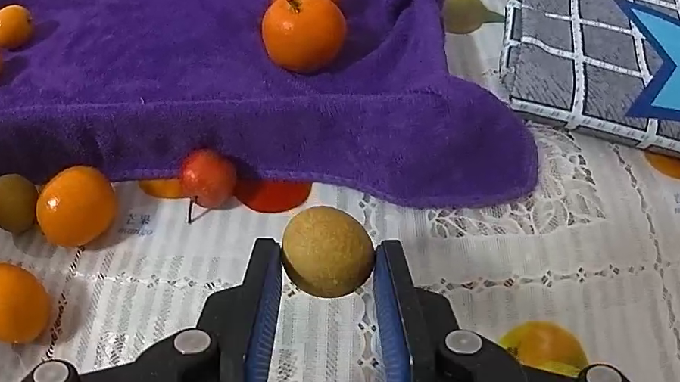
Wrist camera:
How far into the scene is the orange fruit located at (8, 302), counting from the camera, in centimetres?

13.6 centimetres

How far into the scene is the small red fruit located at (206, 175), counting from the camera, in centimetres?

18.1 centimetres

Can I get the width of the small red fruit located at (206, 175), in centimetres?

2.4 centimetres

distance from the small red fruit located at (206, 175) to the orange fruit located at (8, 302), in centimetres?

9.5 centimetres

